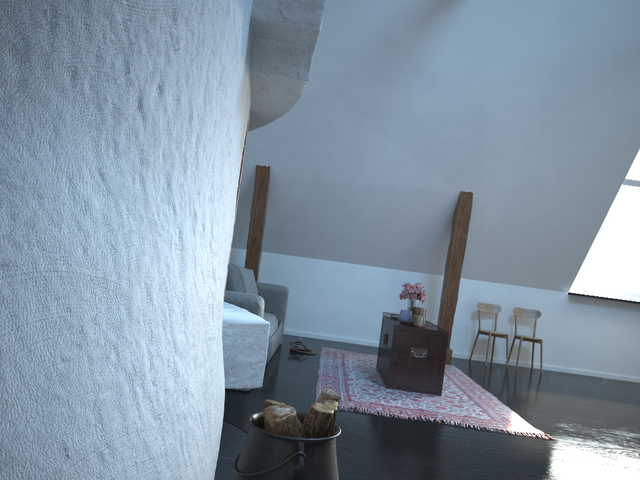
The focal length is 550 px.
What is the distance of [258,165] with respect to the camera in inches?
237

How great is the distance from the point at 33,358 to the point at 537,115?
5482 mm

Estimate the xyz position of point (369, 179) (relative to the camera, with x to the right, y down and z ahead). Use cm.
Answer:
(54, -66, 599)

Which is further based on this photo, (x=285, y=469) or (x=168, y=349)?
(x=285, y=469)

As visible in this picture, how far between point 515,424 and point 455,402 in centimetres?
53

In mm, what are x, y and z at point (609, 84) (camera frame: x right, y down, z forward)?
(2678, -1436, 5124)

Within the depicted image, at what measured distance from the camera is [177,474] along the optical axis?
86 cm

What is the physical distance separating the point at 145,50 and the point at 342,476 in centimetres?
190

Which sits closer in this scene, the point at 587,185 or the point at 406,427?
the point at 406,427

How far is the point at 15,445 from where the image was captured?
58 centimetres

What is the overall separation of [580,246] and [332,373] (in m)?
3.48

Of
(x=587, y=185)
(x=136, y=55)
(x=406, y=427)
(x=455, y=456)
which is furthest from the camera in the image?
(x=587, y=185)

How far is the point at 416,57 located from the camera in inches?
203

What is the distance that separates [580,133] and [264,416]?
4.80m

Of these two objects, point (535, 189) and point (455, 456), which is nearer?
point (455, 456)

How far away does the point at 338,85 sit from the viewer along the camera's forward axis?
5389mm

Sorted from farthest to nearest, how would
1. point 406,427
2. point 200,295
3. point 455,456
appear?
1. point 406,427
2. point 455,456
3. point 200,295

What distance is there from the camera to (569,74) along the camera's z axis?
16.7 feet

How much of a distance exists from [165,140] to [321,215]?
209 inches

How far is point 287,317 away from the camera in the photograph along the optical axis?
6.71 meters

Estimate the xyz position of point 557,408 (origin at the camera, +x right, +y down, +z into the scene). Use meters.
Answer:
(1.87, 1.32, 4.35)

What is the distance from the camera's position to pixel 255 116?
81.5 inches

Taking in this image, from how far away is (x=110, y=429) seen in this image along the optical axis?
72cm
